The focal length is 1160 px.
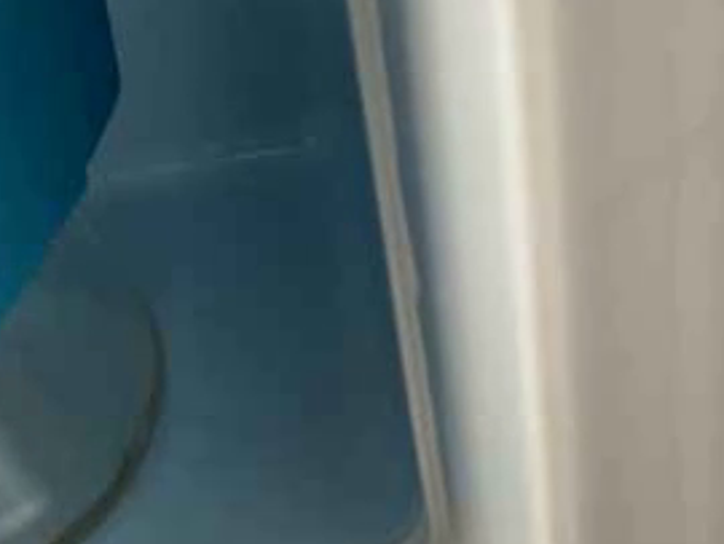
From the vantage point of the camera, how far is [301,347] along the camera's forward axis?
22.1cm

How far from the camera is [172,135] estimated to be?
0.272 metres

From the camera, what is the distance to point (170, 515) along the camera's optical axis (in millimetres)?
195

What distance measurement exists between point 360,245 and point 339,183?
23mm

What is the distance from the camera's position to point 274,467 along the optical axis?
199mm

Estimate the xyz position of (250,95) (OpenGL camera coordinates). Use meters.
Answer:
(-0.026, 0.041, -0.269)

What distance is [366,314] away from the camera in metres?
0.224

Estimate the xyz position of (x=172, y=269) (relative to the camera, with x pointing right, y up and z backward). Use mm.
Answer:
(-39, 1, -245)

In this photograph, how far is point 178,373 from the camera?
220mm

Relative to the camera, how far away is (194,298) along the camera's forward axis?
23.6 centimetres

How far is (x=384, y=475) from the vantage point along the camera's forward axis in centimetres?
19.2

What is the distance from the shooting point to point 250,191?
0.262 m

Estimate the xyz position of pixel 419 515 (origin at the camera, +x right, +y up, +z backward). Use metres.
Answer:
(0.009, -0.037, -0.185)
